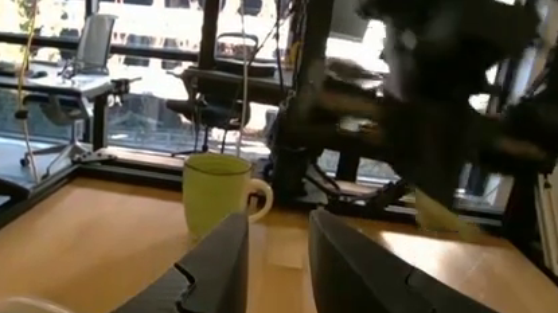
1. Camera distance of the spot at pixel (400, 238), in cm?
67.9 cm
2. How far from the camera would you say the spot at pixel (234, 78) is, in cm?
115.4 cm
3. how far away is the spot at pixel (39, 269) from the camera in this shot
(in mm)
449 mm
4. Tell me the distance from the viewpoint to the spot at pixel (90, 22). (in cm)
274.2 cm
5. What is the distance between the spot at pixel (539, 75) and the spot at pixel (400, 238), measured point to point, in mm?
315 mm
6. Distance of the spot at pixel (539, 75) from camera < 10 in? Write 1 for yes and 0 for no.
0
